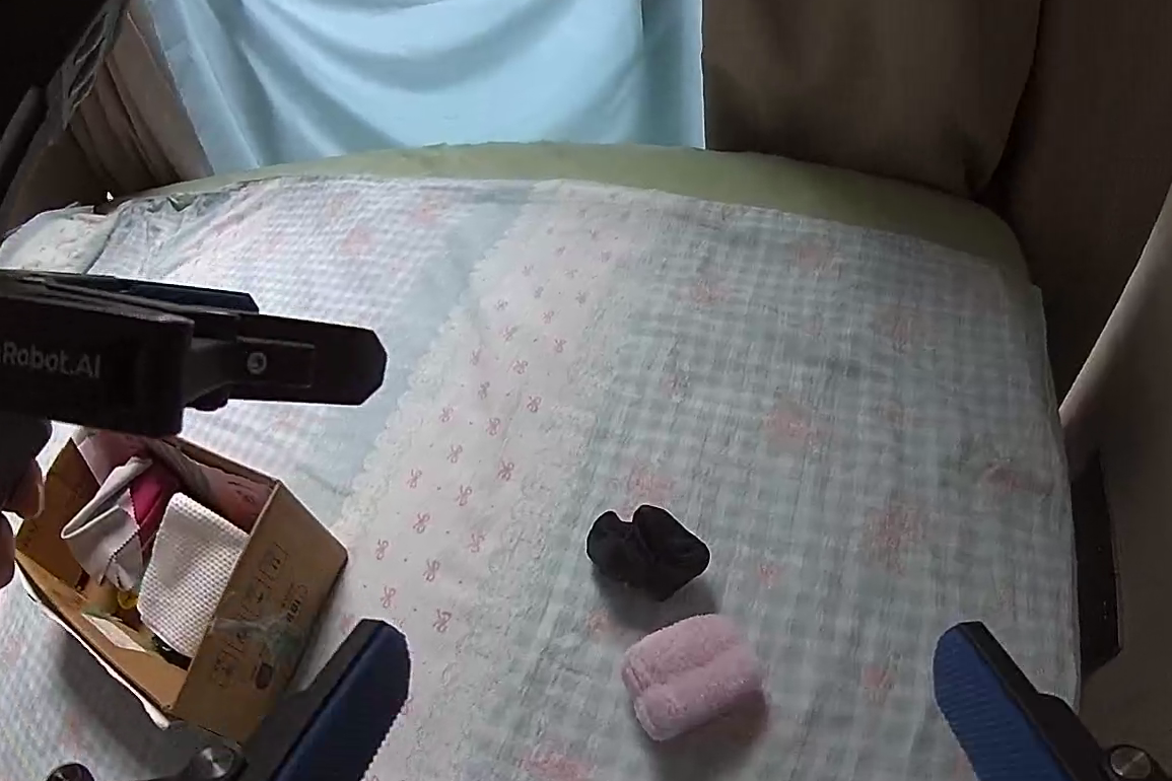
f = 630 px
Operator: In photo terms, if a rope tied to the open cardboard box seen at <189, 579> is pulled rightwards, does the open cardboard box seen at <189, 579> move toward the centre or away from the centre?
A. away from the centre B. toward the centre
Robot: B. toward the centre
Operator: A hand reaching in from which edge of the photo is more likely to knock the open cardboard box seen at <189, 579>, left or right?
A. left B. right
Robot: A. left
